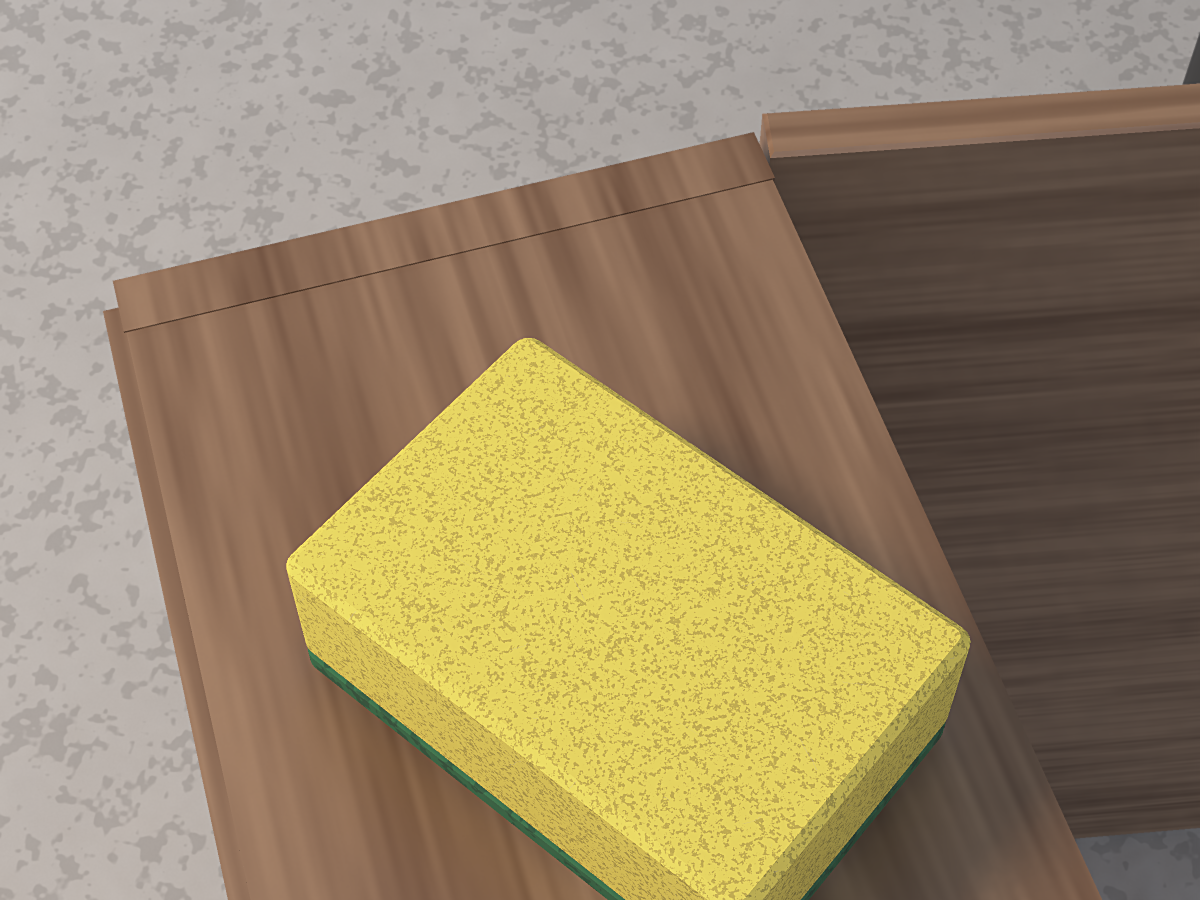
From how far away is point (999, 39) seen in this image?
1.108m

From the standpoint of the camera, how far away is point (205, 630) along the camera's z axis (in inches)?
16.12

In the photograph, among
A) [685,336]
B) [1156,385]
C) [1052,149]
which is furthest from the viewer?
[1156,385]

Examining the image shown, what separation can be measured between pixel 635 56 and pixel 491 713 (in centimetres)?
78.9

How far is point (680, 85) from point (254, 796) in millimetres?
755

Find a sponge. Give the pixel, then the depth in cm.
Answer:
(625, 642), 36.4 cm

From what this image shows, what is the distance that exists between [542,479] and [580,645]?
3.6cm

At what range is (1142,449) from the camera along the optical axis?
0.601 meters

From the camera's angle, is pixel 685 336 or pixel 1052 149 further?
pixel 1052 149

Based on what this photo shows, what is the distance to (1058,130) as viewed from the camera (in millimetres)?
482

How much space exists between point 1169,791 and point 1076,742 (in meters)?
0.073

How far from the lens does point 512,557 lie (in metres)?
0.374

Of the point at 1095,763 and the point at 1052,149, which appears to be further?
the point at 1095,763

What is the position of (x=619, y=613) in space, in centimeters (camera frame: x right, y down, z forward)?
(0.3, 2.9, 36.7)

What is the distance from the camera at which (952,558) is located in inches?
25.41

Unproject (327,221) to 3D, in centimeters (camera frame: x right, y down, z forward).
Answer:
(-13.8, -11.6, 104.0)

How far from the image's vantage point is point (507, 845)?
0.384m

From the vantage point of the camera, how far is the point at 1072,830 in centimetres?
84.5
